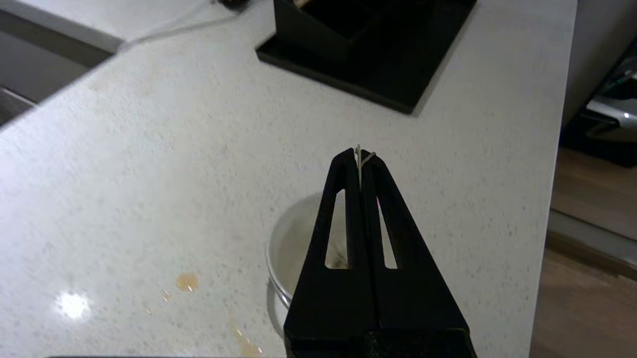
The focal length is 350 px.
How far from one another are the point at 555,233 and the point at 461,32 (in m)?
0.948

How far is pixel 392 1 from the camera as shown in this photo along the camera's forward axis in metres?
0.491

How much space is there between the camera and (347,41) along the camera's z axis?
42.1 cm

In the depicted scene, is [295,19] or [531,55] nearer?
[295,19]

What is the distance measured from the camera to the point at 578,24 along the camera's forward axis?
2.389 feet

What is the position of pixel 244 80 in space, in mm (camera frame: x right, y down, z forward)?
(-99, -133, 474)

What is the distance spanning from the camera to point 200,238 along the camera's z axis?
332 millimetres

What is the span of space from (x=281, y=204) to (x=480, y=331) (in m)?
0.212

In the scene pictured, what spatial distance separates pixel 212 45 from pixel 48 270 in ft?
1.185

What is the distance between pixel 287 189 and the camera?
0.366m

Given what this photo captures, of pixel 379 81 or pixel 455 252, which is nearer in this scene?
pixel 455 252

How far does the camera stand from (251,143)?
405mm

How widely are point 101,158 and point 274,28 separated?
323 mm

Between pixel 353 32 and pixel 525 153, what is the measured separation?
0.275 metres

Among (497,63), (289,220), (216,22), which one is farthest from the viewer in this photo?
(216,22)

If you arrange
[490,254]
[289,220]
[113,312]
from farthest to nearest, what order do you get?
[490,254] → [113,312] → [289,220]

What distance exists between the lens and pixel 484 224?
343 mm

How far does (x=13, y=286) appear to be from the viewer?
305mm

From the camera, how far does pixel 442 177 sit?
1.241 feet

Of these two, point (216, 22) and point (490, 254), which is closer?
point (490, 254)

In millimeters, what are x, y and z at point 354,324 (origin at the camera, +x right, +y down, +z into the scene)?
(7, 29, 68)

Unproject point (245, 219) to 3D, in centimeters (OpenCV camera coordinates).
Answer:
(-7.1, 4.0, 34.4)

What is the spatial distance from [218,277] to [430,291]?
269 mm
